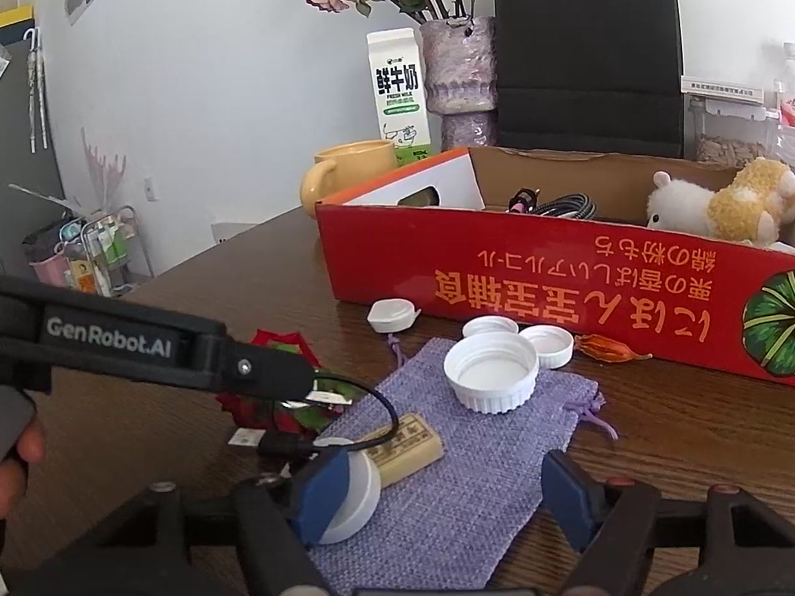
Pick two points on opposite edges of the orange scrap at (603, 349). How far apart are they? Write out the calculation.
Actual size ≈ 3.3 cm
Edge pixels: (575, 340), (636, 360)
Size in the image = √((636 - 575)² + (360 - 340)²) = 64 px
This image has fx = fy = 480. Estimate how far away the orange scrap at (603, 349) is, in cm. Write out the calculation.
Depth = focal length · actual size / size in the image = 480 · 3.3 / 64 = 24.8 cm
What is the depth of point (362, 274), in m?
0.301
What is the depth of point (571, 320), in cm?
24.7
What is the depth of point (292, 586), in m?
0.057
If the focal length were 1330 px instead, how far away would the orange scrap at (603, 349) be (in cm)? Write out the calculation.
Depth = focal length · actual size / size in the image = 1330 · 3.3 / 64 = 68.6 cm
